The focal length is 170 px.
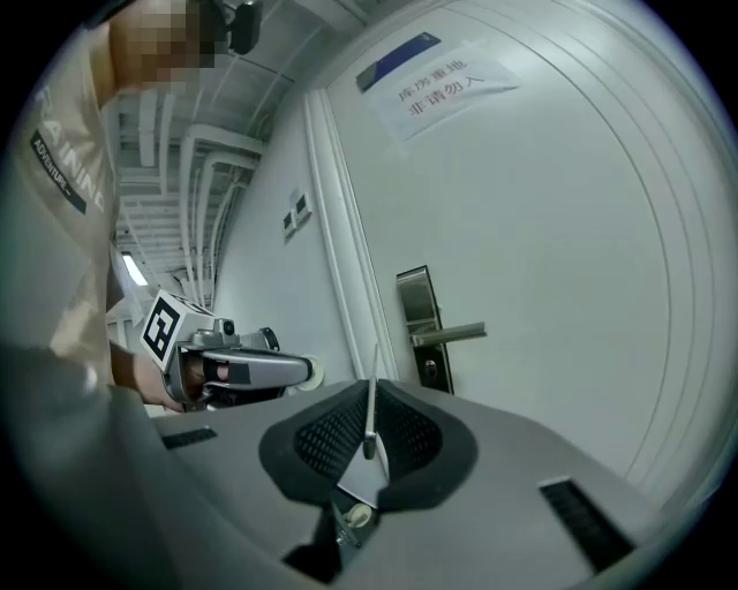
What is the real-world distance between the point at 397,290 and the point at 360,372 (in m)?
0.234

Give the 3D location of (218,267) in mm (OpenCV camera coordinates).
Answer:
(-2483, -440, 2250)

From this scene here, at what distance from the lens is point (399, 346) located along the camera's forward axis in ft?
1.256

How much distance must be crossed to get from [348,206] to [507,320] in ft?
1.427

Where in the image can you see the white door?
[552, 231]

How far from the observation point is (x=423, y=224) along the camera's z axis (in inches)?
12.52

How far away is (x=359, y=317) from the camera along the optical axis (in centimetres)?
42.6

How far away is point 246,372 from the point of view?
0.412 feet

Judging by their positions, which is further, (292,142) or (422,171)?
(292,142)

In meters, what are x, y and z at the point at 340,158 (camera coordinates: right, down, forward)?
(-0.093, -0.399, 0.427)

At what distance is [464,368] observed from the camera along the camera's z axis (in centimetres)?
29.5

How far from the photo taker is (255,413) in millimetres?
57

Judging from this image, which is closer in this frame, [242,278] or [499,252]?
[499,252]

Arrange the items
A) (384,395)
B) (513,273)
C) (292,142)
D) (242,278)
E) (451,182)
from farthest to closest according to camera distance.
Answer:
1. (242,278)
2. (292,142)
3. (451,182)
4. (513,273)
5. (384,395)

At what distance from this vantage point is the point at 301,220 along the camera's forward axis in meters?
0.563

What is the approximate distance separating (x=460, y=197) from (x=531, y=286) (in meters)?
0.191

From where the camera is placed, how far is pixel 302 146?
54.6 centimetres

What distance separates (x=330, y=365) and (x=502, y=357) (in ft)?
1.605
